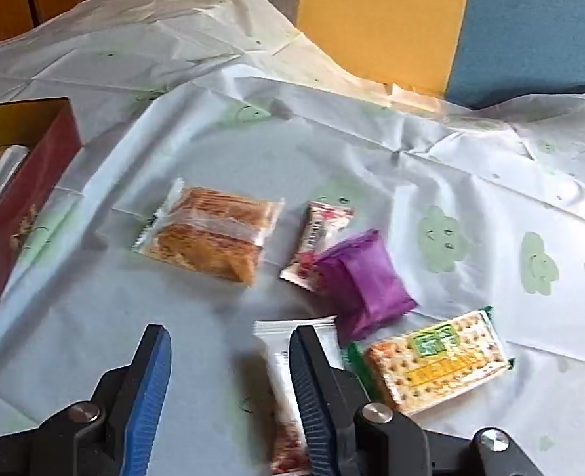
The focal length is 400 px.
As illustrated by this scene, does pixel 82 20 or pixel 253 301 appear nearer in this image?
pixel 253 301

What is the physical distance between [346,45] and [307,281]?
76.7cm

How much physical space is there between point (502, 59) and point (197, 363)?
882mm

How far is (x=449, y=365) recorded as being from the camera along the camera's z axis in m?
0.22

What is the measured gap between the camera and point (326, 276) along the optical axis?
25.4cm

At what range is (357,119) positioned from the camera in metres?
0.40

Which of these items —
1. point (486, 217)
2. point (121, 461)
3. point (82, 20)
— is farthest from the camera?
point (82, 20)

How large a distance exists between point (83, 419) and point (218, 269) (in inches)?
7.60

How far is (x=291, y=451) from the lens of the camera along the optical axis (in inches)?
7.42

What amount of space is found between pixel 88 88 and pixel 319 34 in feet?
2.03

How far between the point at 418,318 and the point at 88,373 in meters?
0.21

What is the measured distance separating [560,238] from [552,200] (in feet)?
0.17

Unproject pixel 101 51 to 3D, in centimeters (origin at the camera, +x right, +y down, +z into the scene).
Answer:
(-26.8, -27.2, 49.0)

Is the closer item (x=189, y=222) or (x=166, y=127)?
(x=189, y=222)

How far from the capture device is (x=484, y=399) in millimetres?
228

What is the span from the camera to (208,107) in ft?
1.22

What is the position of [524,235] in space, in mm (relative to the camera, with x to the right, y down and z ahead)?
(214, -1, 326)

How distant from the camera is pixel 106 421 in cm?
7.0

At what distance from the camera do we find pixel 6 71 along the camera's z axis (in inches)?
18.20

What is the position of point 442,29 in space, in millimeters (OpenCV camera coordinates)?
(348, -449, 765)

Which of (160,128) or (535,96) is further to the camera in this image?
(535,96)

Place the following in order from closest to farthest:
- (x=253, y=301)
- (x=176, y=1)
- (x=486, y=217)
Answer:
1. (x=253, y=301)
2. (x=486, y=217)
3. (x=176, y=1)

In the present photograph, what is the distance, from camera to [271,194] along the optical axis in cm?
32.1
